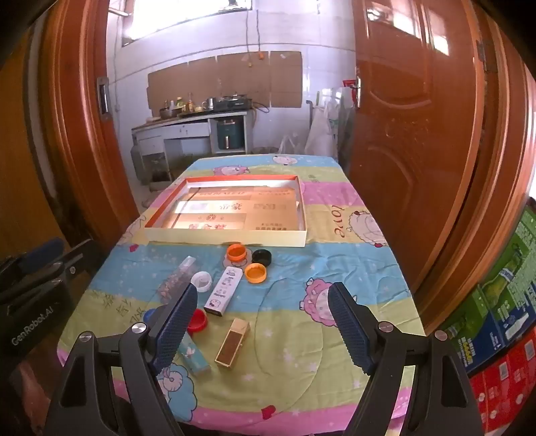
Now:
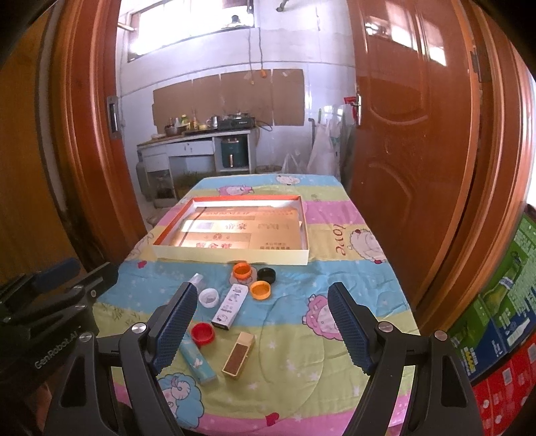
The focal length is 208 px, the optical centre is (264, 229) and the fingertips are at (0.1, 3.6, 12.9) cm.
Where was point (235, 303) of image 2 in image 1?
[229, 287]
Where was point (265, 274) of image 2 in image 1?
[260, 256]
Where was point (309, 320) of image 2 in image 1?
[307, 305]
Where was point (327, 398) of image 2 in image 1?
[326, 391]
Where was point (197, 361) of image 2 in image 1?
[189, 350]
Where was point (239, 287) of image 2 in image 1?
[232, 270]
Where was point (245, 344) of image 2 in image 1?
[238, 331]
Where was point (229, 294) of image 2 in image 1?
[223, 278]
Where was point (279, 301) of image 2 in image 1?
[275, 284]
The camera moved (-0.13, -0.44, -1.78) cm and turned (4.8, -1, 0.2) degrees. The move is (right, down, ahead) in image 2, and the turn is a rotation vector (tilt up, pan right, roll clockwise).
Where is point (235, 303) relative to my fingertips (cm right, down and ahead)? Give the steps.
Match in image 1: (229, 287)
Lens distortion: small
Corrected for the turn = (229, 287) rotated by (-4.8, 1, -0.2) degrees = (232, 306)
Parallax in x = 232 - 235 = -3 px, too small to triangulate
Depth ≈ 27.9 cm
Right of the camera ≈ -4.1 cm
Down from the camera ≈ 10.4 cm
Offset = (right, down, depth) - fingertips = (-4.1, 10.4, 27.9) - (0.1, 3.6, 12.9) = (-4.2, 6.8, 15.0) cm
Between the fingers? no
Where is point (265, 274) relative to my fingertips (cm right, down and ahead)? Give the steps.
Match in image 1: (260, 256)
Lens distortion: small
Corrected for the turn = (260, 256) rotated by (-4.8, 1, -0.2) degrees = (264, 274)
Parallax in x = 264 - 265 = -1 px, too small to triangulate
Depth ≈ 32.8 cm
Right of the camera = (x - centre x) * depth / focal length = (265 - 264) * 32.8 / 208 = 0.2 cm
Down from the camera = (y - centre y) * depth / focal length = (274 - 229) * 32.8 / 208 = 7.1 cm
Offset = (right, down, depth) - fingertips = (0.2, 7.1, 32.8) - (0.1, 3.6, 12.9) = (0.1, 3.5, 19.9) cm
Between the fingers? no
